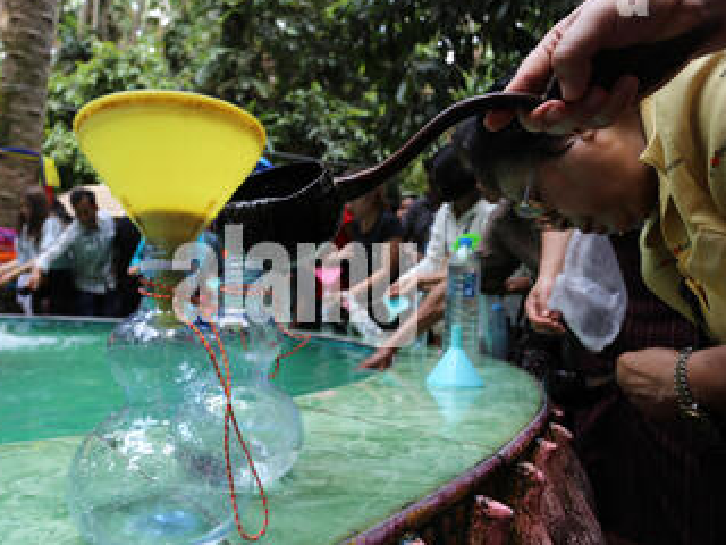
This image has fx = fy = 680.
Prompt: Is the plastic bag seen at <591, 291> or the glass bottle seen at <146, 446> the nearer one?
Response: glass bottle

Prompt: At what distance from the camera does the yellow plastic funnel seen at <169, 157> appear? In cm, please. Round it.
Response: 46

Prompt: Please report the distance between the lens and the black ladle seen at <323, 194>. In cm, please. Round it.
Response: 52

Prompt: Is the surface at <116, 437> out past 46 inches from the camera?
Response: No

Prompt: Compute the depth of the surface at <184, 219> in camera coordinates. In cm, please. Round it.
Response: 50

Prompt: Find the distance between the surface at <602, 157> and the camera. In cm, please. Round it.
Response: 69

